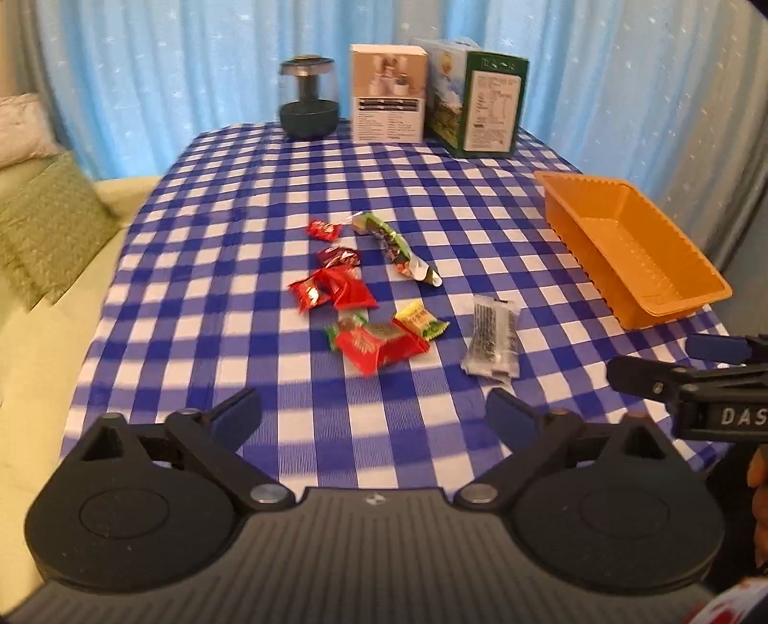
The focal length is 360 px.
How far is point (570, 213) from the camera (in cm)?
37.4
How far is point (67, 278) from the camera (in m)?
0.800
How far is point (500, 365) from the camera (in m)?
0.283
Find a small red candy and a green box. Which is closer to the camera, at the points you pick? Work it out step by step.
Small red candy: at (321, 230), depth: about 41.2 cm
Green box: at (475, 90), depth: about 50.2 cm
Compare the depths: 41.2 < 50.2
Closer: small red candy
